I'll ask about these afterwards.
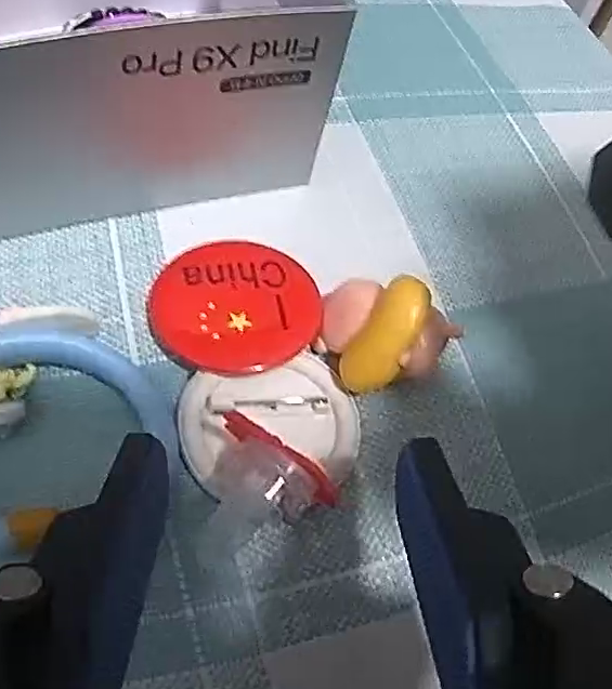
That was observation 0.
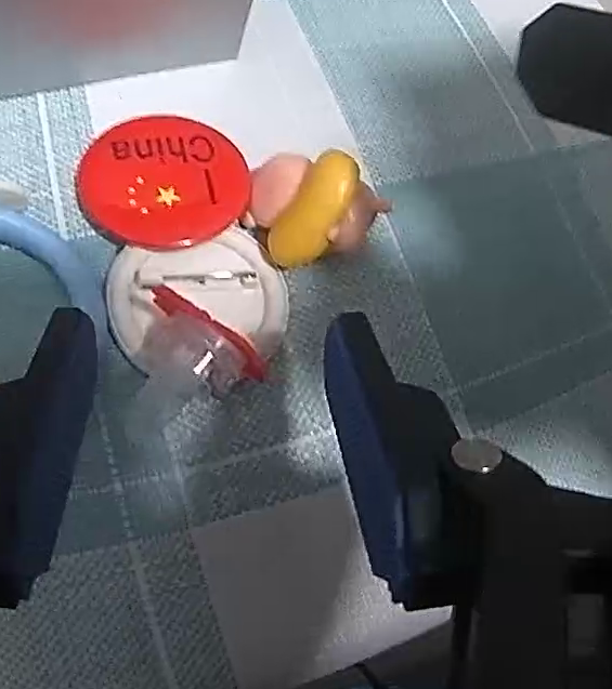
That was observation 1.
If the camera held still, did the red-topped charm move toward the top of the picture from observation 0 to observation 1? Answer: Yes.
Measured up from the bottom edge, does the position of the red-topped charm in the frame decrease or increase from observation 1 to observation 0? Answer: Decrease.
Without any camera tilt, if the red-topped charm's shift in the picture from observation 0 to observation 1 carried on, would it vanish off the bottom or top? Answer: Top.
